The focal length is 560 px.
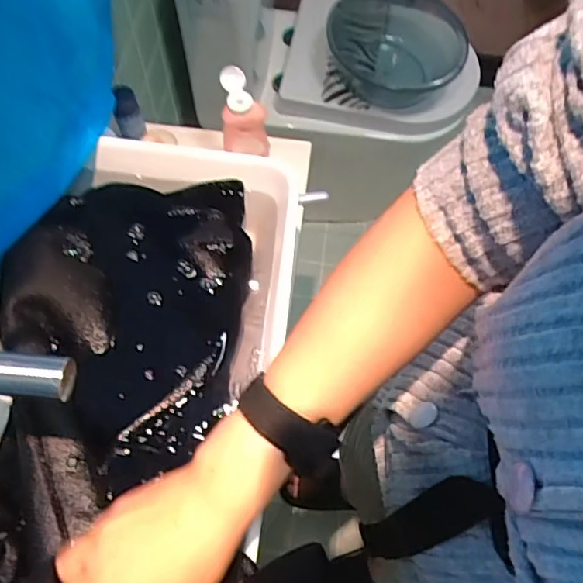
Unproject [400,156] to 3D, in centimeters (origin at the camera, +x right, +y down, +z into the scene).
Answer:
(24.8, -30.6, 126.5)

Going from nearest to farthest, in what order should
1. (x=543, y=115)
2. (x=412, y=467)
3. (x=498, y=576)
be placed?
(x=543, y=115), (x=498, y=576), (x=412, y=467)

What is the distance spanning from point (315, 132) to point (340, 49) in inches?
7.90

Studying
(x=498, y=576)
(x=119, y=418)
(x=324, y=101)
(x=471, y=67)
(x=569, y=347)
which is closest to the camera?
(x=569, y=347)

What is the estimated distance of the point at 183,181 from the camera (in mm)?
572

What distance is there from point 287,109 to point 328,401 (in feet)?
3.159

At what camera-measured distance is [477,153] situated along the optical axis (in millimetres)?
275

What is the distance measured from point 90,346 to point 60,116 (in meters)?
0.216

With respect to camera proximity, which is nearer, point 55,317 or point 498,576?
point 498,576

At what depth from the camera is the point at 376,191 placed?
1.418 metres

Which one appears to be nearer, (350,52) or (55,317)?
(55,317)

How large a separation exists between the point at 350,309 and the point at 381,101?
91.6 centimetres

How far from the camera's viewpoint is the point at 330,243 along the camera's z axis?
159.3cm

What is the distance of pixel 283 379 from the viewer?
1.081 ft

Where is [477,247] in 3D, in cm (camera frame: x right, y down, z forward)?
(9.9, -2.3, 29.7)

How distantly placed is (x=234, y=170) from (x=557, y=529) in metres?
0.431

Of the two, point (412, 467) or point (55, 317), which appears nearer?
point (412, 467)

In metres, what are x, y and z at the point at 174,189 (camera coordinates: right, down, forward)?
(-0.123, -0.107, 0.582)

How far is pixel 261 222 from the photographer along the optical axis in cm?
58.7

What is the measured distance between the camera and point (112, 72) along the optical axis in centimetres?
60.7

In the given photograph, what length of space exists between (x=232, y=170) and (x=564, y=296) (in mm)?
400

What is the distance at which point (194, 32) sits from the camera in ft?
3.655

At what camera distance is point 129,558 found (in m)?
0.334
